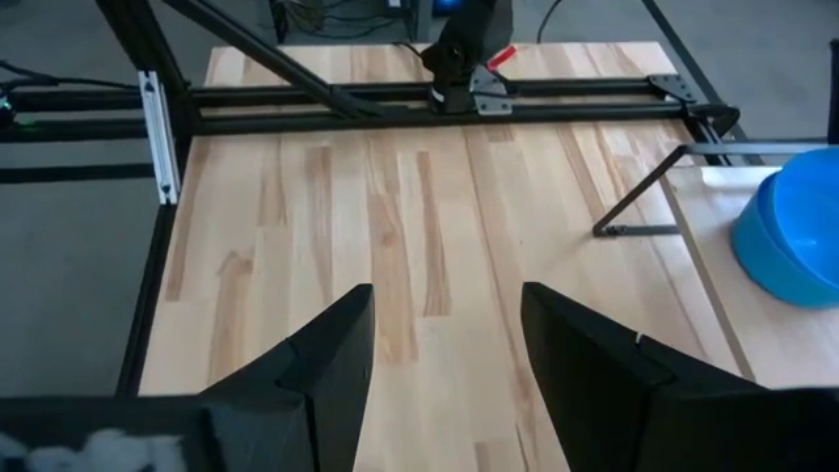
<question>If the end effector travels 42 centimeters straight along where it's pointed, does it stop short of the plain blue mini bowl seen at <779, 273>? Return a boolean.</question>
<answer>False</answer>
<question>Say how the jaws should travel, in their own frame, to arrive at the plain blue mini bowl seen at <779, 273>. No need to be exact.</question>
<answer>10 inches to the right, then 3 inches down, then 8 inches forward</answer>
